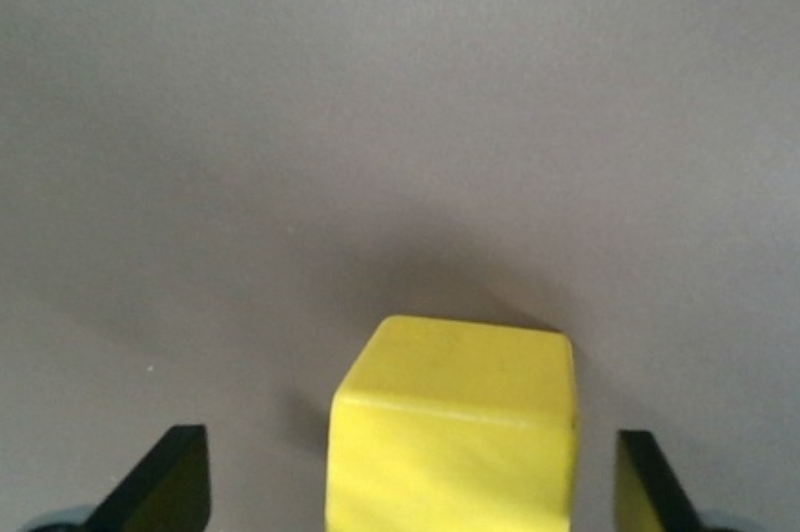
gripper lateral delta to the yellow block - 8 mm right.
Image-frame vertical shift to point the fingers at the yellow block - Up.
